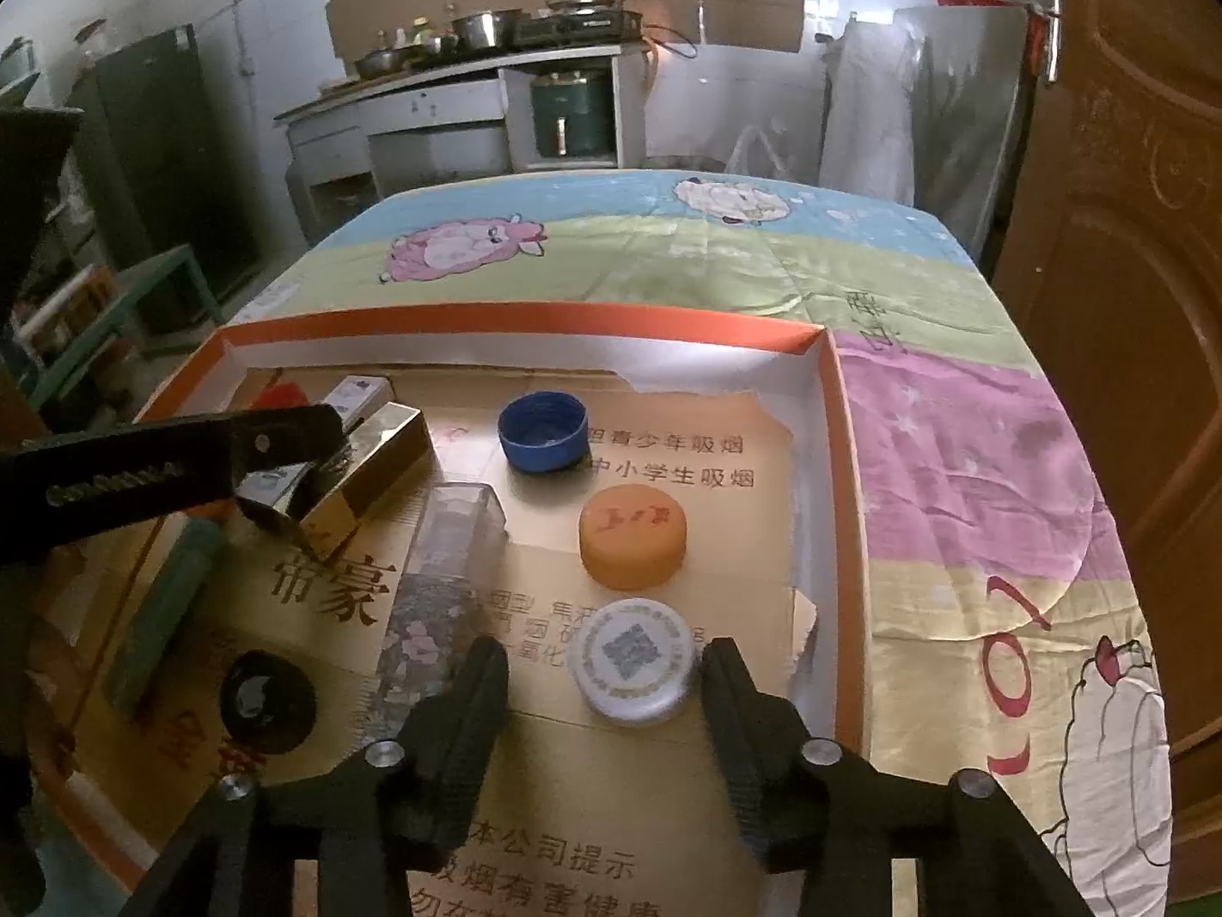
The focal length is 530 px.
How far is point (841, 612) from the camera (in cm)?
11.6
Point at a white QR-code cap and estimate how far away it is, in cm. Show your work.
Pixel: (634, 652)
Endpoints: (591, 616), (679, 704)
Apparent size = sqrt((679 - 591)**2 + (704 - 616)**2) = 124 px
Actual size ~ 2.9 cm
Distance = focal length * actual size / apparent size = 530 * 2.9 / 124 = 12.4 cm
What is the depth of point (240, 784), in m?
0.06
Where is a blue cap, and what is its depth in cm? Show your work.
Pixel: (543, 427)
Endpoints: (500, 436), (587, 427)
Apparent size = sqrt((587 - 500)**2 + (436 - 427)**2) = 87 px
Actual size ~ 2.9 cm
Distance = focal length * actual size / apparent size = 530 * 2.9 / 87 = 17.7 cm
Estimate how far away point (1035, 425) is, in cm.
18.2
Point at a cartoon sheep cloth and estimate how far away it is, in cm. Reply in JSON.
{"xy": [457, 245], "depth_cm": 31.5}
